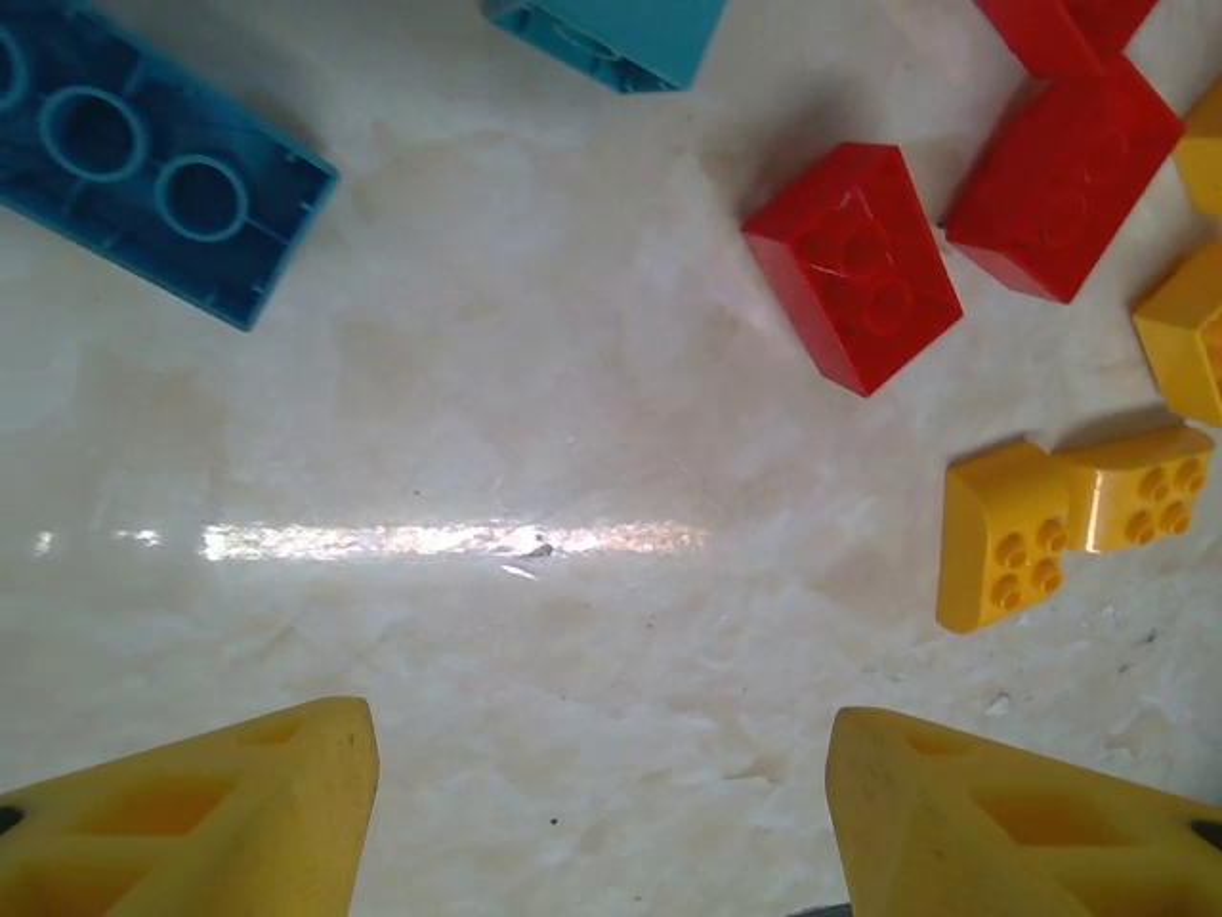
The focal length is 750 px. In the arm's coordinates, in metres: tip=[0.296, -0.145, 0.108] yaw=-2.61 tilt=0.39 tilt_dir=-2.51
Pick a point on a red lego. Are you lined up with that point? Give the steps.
Red lego: at (842, 243)
Where the gripper would land: (449, 455)
Error right in the picture ≈ 0.084 m
Error up in the picture ≈ 0.048 m
Picture right, in the arm's axes = (cos(yaw), sin(yaw)) = (cos(-2.61), sin(-2.61)) = (-0.862, -0.507)
Picture up, in the arm's axes = (-sin(yaw), cos(yaw)) = (0.507, -0.862)
Move = error right × picture right + error up × picture up = 0.084 × (-0.862, -0.507) + 0.048 × (0.507, -0.862) = (-0.048, -0.084) m
Target = tip + move = (0.296, -0.145) + (-0.048, -0.084) = (0.248, -0.229) m
Length of the move = √((-0.048)² + (-0.084)²) = 0.097 m
Lined up (within 0.02 m)? 0.097 ≥ 0.02, so no
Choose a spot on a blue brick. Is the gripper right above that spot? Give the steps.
Blue brick: at (128, 157)
Where the gripper would land: (449, 455)
Error right in the picture ≈ -0.049 m
Error up in the picture ≈ 0.066 m
Picture right, in the arm's axes = (cos(yaw), sin(yaw)) = (cos(-2.61), sin(-2.61)) = (-0.862, -0.507)
Picture up, in the arm's axes = (-sin(yaw), cos(yaw)) = (0.507, -0.862)
Move = error right × picture right + error up × picture up = -0.049 × (-0.862, -0.507) + 0.066 × (0.507, -0.862) = (0.076, -0.032) m
Target = tip + move = (0.296, -0.145) + (0.076, -0.032) = (0.372, -0.177) m
Length of the move = √(0.076² + (-0.032)²) = 0.082 m
Lined up (within 0.02 m)? 0.082 ≥ 0.02, so no
